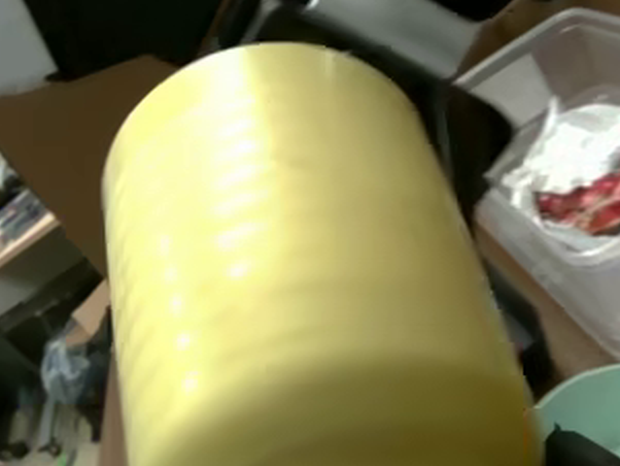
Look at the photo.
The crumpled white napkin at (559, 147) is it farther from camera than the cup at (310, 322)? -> yep
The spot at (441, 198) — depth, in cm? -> It's about 10.3 cm away.
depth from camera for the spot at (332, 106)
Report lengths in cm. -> Approximately 10.3 cm.
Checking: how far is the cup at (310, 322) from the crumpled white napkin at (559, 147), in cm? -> Straight line: 60.3 cm.
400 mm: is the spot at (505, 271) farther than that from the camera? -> yep
